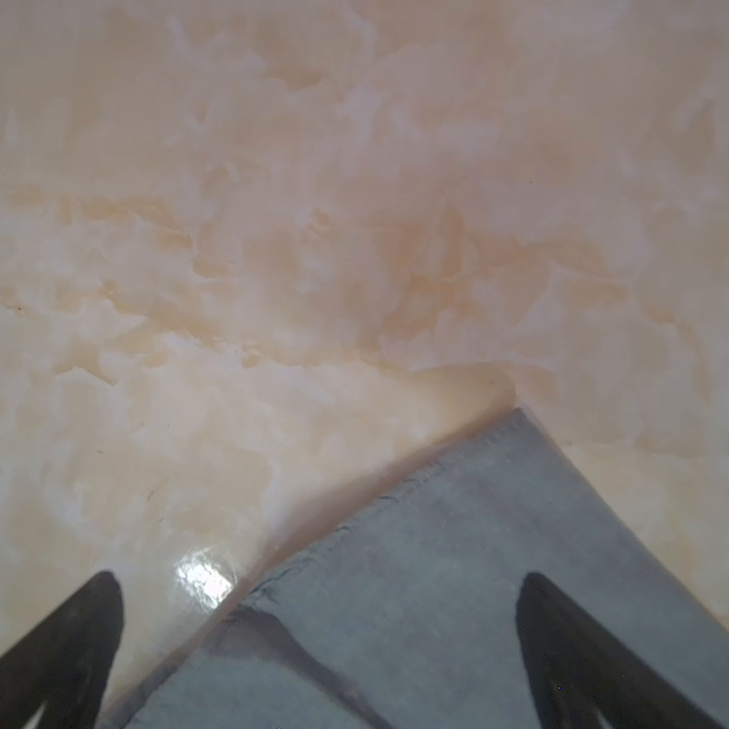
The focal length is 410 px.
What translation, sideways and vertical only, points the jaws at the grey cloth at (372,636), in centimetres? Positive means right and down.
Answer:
(+2.2, +5.9)
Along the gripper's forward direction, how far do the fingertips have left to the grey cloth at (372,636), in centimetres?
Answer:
2.9
